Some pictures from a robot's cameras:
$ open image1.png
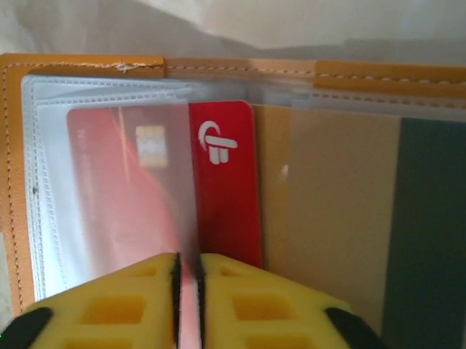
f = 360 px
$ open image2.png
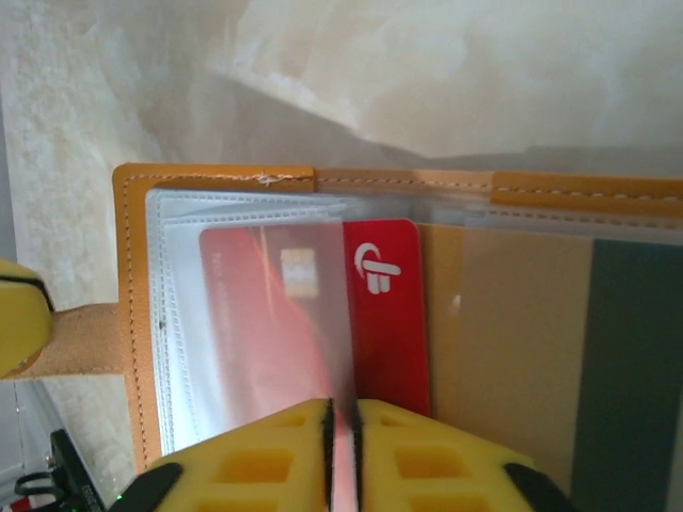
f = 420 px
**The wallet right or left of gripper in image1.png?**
Right.

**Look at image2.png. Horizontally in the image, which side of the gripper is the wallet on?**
Right.

